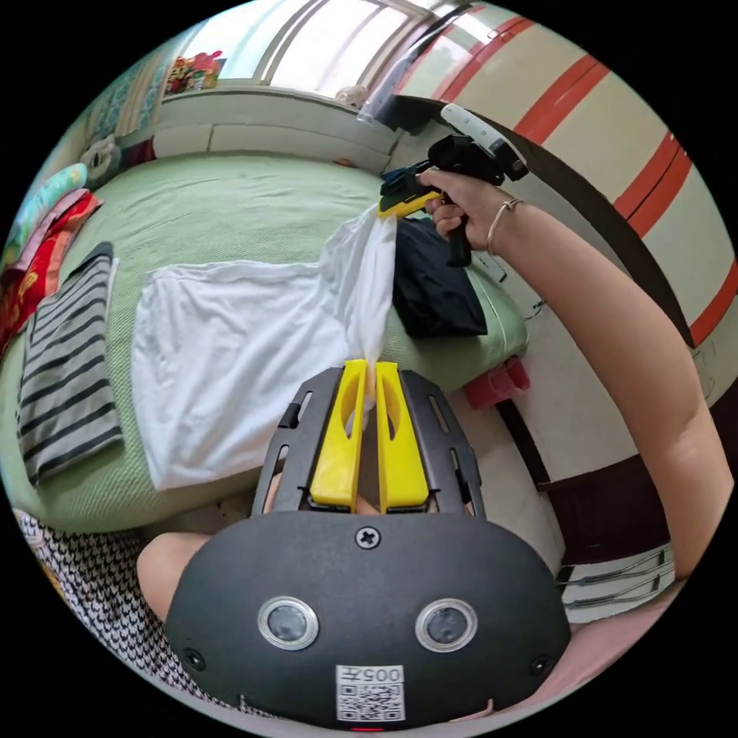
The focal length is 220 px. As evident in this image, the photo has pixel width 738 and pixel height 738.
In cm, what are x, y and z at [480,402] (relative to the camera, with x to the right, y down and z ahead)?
(73.0, 19.1, 134.5)

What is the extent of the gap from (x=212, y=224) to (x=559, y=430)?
2175 millimetres

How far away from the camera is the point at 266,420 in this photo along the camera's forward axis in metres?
0.33

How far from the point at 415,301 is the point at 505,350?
0.60m

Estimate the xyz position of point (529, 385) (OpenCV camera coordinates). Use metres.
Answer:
(1.067, 0.078, 1.237)

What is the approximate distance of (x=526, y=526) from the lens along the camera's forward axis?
115.5 centimetres

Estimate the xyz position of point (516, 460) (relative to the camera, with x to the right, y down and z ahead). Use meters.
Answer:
(1.152, 0.689, 1.406)

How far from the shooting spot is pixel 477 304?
23.61 inches

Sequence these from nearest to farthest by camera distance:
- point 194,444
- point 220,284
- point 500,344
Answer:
point 194,444 → point 220,284 → point 500,344

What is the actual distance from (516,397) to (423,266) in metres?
1.38

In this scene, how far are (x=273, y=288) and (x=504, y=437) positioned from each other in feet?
5.73

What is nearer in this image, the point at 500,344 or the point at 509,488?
the point at 500,344

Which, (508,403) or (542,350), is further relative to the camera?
(508,403)

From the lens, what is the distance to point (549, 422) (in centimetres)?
124.8

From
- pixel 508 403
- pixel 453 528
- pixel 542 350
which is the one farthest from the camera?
pixel 508 403

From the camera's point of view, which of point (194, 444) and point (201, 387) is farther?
point (201, 387)

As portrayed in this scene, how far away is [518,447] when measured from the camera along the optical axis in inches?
57.63

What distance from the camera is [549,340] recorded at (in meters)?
1.12

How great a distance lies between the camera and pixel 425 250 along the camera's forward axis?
1.716ft

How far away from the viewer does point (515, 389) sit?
1106 millimetres

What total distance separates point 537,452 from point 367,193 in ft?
7.23

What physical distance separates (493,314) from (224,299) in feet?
3.20

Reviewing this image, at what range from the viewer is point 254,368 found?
13.79 inches
